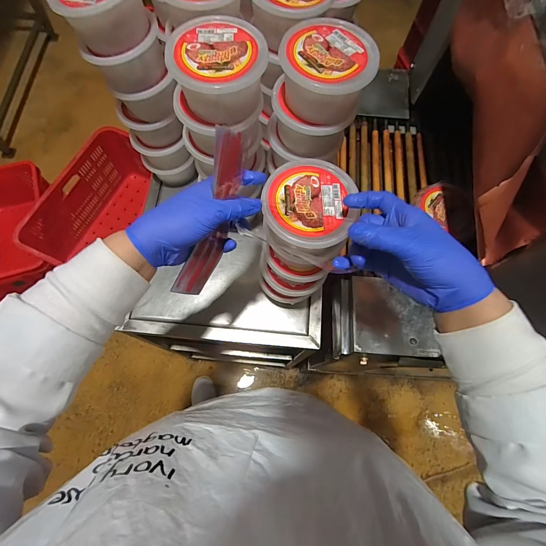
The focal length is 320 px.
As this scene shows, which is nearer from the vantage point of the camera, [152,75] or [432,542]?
[432,542]

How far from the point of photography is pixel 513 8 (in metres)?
0.41

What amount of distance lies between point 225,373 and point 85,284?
1.17 m

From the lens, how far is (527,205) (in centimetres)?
37.6

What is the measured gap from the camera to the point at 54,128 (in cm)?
179.0

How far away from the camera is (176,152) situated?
640mm

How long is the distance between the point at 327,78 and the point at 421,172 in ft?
1.34

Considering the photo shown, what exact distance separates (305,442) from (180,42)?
1.443ft

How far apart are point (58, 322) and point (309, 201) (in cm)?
28.6

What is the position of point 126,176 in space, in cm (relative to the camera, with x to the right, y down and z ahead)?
(-61.5, -40.8, 133.8)

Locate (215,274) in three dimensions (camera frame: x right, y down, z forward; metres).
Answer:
(-0.123, 0.002, 0.674)

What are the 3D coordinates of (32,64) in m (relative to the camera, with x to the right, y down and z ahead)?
(-1.367, -1.185, 1.810)

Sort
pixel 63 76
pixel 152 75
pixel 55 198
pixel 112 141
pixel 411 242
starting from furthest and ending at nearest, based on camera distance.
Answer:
pixel 63 76
pixel 112 141
pixel 55 198
pixel 152 75
pixel 411 242

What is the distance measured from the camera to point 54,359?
0.916 feet

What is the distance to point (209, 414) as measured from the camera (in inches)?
10.17

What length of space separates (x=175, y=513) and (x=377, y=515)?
0.11 metres

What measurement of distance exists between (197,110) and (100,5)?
17.0 cm

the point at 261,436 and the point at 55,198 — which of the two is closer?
the point at 261,436

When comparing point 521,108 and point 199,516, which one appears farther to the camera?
point 521,108

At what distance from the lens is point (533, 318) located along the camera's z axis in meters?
0.36

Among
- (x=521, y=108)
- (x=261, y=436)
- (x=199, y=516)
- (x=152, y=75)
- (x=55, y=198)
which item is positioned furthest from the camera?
(x=55, y=198)

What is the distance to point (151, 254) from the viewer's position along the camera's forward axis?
0.30 metres

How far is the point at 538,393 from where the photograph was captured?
268 mm
